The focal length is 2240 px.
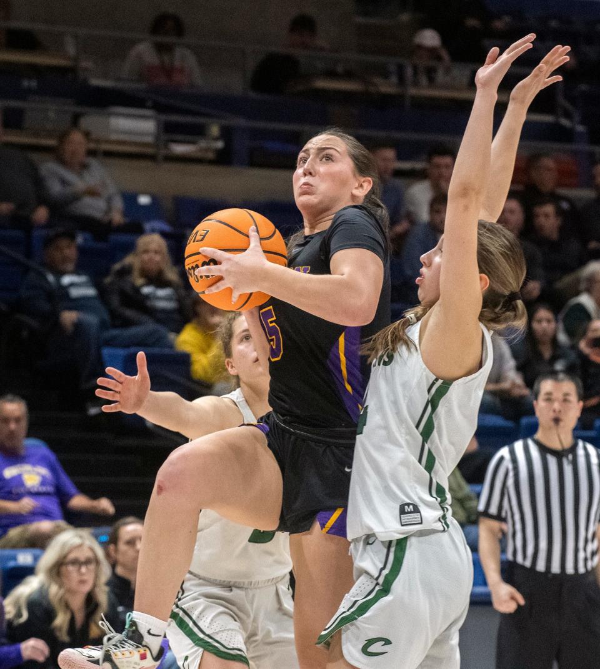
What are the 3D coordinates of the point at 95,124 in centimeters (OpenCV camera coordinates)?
(-197, -203, 2161)

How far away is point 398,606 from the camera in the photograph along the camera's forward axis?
19.6 ft

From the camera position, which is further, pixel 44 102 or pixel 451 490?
pixel 44 102

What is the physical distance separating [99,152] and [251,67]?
6852mm

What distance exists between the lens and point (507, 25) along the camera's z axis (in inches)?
1103

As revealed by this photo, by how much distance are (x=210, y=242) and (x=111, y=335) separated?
379 inches

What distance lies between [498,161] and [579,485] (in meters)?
4.72

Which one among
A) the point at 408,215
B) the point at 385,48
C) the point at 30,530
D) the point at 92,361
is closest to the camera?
the point at 30,530

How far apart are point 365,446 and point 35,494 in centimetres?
779

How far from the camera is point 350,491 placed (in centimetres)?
635

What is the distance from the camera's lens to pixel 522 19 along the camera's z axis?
2928cm

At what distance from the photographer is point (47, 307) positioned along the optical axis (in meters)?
16.5

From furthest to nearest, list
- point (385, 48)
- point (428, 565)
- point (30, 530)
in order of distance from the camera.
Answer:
point (385, 48) → point (30, 530) → point (428, 565)

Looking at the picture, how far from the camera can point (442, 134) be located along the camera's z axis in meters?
24.2

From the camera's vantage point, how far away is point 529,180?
21.5 meters

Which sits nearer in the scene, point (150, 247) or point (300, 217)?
point (150, 247)

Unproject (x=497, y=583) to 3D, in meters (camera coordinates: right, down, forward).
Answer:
(0.99, 1.25, 11.18)

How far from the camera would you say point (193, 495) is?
6.22m

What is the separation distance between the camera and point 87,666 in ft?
19.9

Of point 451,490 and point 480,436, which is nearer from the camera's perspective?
point 451,490

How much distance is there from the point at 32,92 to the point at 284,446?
15476mm

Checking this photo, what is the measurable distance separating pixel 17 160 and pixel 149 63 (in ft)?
16.9

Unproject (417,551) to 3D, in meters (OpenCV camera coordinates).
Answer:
(0.32, 0.59, 6.09)
